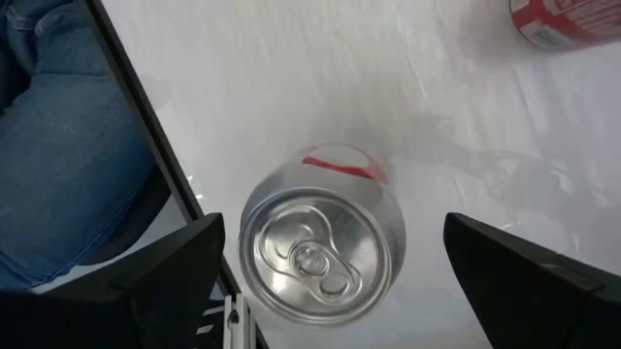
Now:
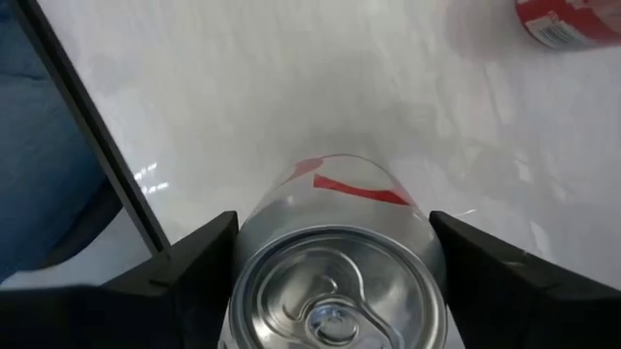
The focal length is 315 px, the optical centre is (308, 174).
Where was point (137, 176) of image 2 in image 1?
[184, 171]
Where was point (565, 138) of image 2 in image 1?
[567, 131]
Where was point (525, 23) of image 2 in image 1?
[520, 29]
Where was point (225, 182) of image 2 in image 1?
[259, 175]
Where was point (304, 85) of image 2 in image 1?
[328, 89]
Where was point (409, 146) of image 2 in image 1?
[422, 141]
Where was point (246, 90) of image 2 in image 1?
[279, 95]
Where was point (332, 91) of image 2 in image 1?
[352, 94]
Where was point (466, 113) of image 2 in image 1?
[472, 111]
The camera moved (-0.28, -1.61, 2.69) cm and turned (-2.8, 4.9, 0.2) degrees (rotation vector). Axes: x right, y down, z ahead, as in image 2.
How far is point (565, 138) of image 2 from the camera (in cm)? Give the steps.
Same point in image 1: (567, 131)
Lens distortion: small
Without the rotation = (567, 131) rotated by (2.8, -4.9, -0.2) degrees = (526, 118)
Disparity in x = 526 − 565 = -39 px
Pixels from centre = 526 − 308 = 218 px
Depth = (focal length × move right − pixels from centre × move ahead) ÷ disparity = (315 × (-0.28) − 218 × 2.69) ÷ (-39) = (-88.2 − 586.42) ÷ (-39) = -674.62 ÷ (-39) = 17.3 cm
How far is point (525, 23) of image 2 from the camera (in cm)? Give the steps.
Same point in image 1: (520, 29)
Lens distortion: small
Without the rotation = (520, 29) rotated by (2.8, -4.9, -0.2) degrees = (487, 17)
Disparity in x = 487 − 525 = -38 px
Pixels from centre = 487 − 308 = 179 px
Depth = (focal length × move right − pixels from centre × move ahead) ÷ disparity = (315 × (-0.28) − 179 × 2.69) ÷ (-38) = (-88.2 − 481.51) ÷ (-38) = -569.71 ÷ (-38) = 15.0 cm
